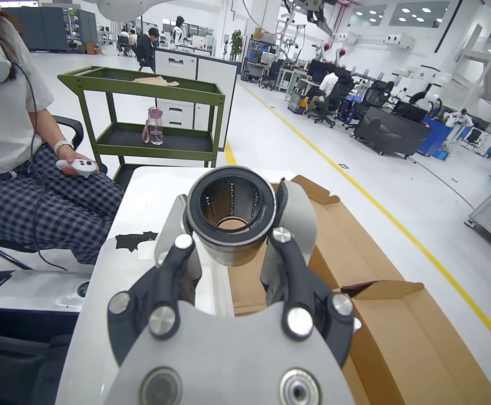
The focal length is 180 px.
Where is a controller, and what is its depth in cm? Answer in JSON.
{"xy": [84, 168], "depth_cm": 57.2}
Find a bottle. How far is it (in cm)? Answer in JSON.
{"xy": [155, 130], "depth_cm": 112.8}
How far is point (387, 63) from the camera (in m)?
4.826
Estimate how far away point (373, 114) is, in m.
3.146
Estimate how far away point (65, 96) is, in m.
2.595
